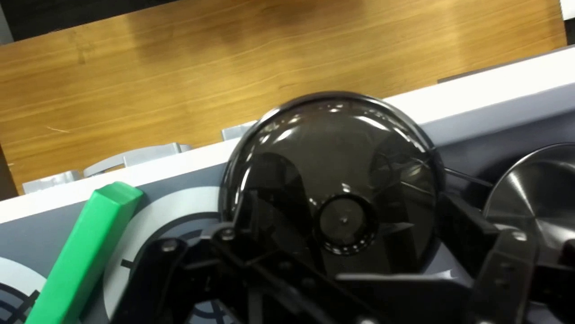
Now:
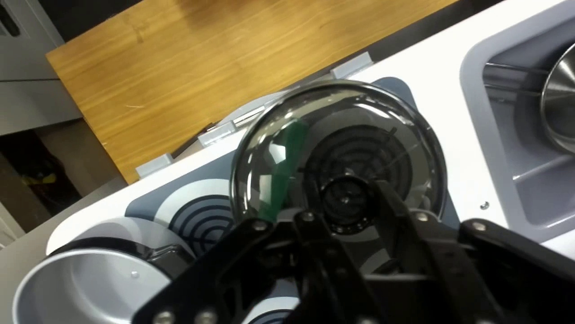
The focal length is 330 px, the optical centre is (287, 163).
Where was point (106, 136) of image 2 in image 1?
[15, 156]
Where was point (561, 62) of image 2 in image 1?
[511, 174]
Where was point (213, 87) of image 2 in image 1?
[152, 126]
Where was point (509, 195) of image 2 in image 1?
out of view
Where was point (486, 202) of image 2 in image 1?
out of view
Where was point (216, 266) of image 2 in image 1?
on the gripper
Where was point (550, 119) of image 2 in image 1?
hidden
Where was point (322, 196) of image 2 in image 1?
moved
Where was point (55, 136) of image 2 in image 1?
out of view
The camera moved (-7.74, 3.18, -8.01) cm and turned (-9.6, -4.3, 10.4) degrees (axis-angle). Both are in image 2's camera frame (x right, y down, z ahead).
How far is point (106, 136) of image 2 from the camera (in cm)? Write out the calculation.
In image 1: (15, 156)
Lens distortion: small
With the camera's turn undone = (15, 156) rotated by (9.6, 4.3, -10.4) degrees = (51, 147)
Parallax in x = 51 - 106 = -55 px
Pixels from centre = 51 - 287 = -236 px
Depth = (focal length × move right - pixels from centre × move ahead) / parallax = (330 × (-7.74) - (-236) × (-8.01)) / (-55) = (-2554.2 - 1890.36) / (-55) = -4444.56 / (-55) = 80.8 cm
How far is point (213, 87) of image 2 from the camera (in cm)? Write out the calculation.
In image 1: (152, 126)
Lens distortion: small
With the camera's turn undone = (152, 126) rotated by (9.6, 4.3, -10.4) degrees = (167, 94)
Parallax in x = 167 - 213 = -46 px
Pixels from centre = 167 - 287 = -120 px
Depth = (focal length × move right - pixels from centre × move ahead) / parallax = (330 × (-7.74) - (-120) × (-8.01)) / (-46) = (-2554.2 - 961.2) / (-46) = -3515.4 / (-46) = 76.4 cm
